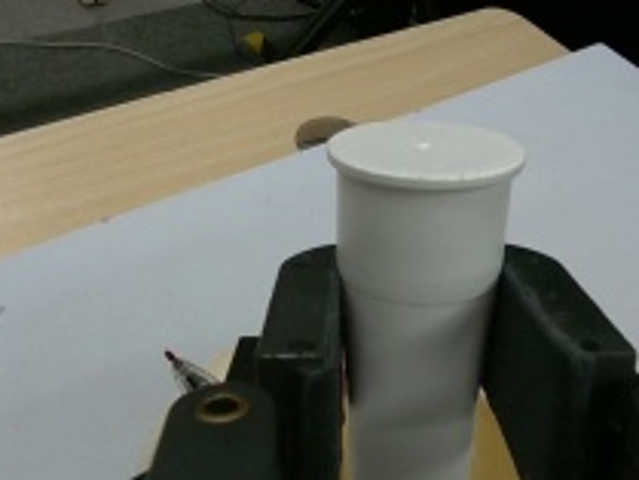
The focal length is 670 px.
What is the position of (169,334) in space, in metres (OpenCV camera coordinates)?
(-0.062, 0.040, 0.282)

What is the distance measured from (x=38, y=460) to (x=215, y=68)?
139.6cm

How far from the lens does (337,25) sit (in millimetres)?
1478

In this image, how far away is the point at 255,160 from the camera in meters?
0.393

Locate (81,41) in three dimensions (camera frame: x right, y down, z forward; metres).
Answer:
(-0.538, -0.451, 1.550)

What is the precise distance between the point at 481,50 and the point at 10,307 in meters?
0.385

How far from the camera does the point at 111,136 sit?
38.8 cm

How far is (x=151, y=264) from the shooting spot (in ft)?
1.001

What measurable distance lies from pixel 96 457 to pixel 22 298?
80 millimetres

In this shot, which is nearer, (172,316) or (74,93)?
(172,316)

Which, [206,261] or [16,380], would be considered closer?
[16,380]

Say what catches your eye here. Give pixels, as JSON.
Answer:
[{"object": "white capped tube", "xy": [423, 347]}, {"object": "red-tipped pen point", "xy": [175, 365]}]

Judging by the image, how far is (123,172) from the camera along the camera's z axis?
1.215 ft

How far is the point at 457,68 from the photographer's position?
490 millimetres

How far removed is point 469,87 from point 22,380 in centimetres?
35.1

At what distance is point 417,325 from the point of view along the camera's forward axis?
0.268 ft

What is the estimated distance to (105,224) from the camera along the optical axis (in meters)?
0.316

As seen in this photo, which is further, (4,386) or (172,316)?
(172,316)
